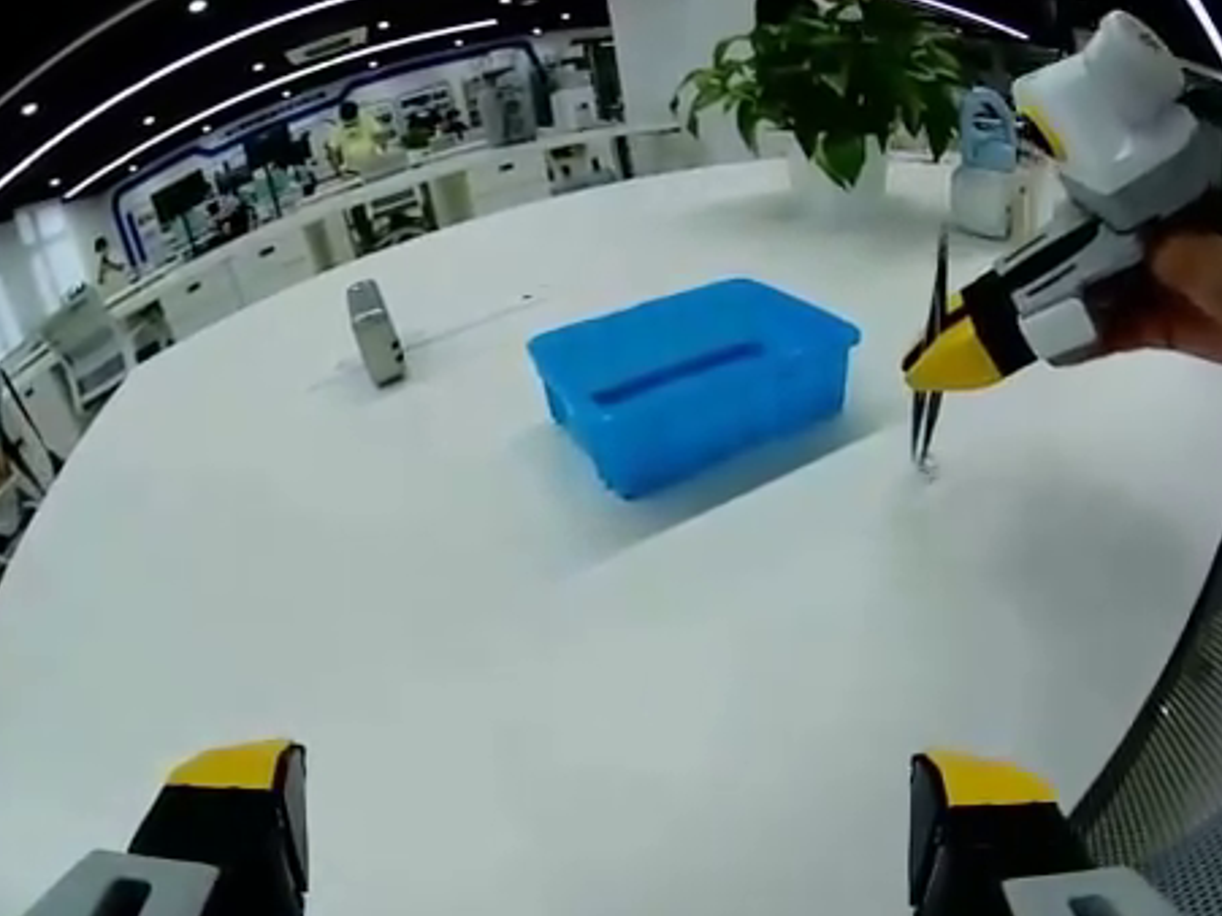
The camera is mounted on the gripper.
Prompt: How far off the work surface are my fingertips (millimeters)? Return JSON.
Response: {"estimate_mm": 76}

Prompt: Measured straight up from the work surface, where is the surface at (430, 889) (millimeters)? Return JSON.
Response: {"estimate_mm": 0}

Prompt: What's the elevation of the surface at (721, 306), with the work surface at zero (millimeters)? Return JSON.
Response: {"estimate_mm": 38}

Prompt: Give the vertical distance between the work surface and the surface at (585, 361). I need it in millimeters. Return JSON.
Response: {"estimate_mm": 30}

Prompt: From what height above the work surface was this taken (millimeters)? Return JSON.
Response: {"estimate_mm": 193}

